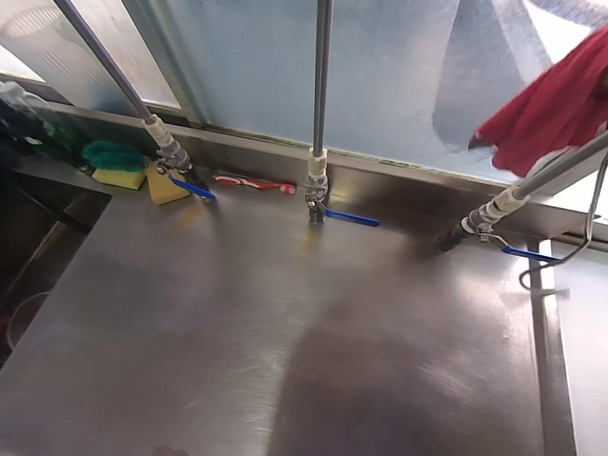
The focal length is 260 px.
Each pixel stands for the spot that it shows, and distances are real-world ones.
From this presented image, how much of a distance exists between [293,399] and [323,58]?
1.489ft

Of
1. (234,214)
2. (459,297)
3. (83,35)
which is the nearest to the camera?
(83,35)

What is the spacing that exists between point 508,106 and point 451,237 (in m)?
0.21

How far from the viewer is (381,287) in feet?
1.59

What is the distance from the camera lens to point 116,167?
532mm

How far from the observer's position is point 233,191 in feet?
1.89

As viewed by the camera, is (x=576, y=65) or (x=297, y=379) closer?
(x=576, y=65)

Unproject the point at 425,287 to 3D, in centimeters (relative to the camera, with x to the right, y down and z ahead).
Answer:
(22.5, 11.1, 47.2)

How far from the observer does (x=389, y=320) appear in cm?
45.5

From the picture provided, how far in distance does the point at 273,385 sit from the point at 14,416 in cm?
41.1

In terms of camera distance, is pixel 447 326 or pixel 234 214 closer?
pixel 447 326

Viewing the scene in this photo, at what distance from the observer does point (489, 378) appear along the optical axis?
40.7 centimetres

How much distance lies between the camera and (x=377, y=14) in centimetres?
32.0

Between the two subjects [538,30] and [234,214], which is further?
[538,30]

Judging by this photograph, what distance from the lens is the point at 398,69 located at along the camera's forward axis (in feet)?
1.23

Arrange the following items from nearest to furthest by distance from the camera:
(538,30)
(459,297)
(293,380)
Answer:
(293,380) < (459,297) < (538,30)

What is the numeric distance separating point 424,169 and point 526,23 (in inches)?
50.70

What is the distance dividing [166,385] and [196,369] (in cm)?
5.8

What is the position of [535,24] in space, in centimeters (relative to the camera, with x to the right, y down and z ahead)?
(104.1, -91.4, 114.7)

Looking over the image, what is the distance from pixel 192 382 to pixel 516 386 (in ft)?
1.71

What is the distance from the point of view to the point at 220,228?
1.897 ft

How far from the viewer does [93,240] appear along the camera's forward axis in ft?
1.77

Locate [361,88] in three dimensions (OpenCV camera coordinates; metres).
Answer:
(0.092, -0.226, 0.414)
